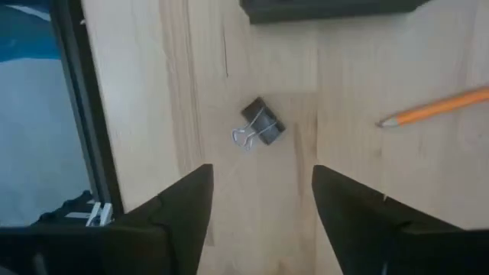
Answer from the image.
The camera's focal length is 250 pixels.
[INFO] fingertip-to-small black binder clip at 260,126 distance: 8.1 cm
